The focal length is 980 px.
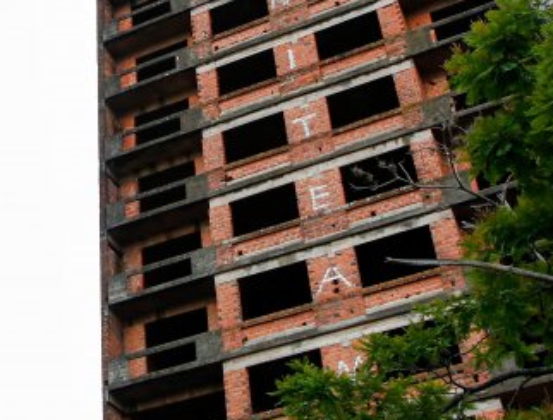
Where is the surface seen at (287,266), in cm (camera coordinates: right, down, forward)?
(26, 133, 2362)

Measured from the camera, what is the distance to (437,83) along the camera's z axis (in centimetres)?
2451

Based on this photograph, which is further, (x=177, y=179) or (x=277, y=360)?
(x=177, y=179)

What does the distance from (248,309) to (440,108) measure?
22.8 feet

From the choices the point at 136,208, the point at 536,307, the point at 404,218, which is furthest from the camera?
the point at 136,208

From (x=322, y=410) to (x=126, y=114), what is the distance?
18.8 m

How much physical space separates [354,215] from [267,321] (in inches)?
126

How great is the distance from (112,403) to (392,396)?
13833 millimetres

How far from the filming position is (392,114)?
23.8 meters

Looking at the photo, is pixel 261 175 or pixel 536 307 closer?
pixel 536 307

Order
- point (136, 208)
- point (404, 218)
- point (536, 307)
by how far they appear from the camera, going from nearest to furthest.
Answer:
point (536, 307) → point (404, 218) → point (136, 208)

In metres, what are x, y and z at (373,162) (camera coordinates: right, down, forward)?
(2.34, -1.18, 23.83)

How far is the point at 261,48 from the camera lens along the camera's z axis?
26540 millimetres

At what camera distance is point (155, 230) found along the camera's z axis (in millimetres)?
26197

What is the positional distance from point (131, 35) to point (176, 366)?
408 inches

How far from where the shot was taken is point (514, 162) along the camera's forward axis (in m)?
10.8

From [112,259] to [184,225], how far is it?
2.10 m

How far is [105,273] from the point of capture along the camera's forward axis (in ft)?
83.8

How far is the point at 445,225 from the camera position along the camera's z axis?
863 inches

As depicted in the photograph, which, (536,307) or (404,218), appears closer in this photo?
(536,307)

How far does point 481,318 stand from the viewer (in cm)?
1106

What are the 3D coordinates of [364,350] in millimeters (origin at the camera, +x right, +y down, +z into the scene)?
(1065, 1689, 12125)

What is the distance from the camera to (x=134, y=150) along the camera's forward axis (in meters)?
26.7
